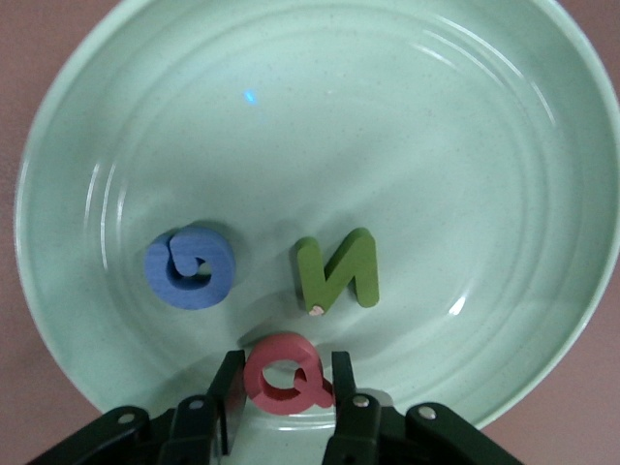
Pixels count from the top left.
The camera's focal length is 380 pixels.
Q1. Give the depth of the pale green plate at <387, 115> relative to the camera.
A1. About 12.6 centimeters.

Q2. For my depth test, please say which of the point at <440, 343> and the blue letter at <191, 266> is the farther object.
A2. The point at <440, 343> is deeper.

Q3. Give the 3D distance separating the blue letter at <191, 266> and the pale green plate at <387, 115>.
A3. Around 8.6 centimeters.

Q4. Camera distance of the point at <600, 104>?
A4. The depth is 11.4 centimeters.

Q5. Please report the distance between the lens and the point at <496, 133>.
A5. 13.1 centimeters from the camera.

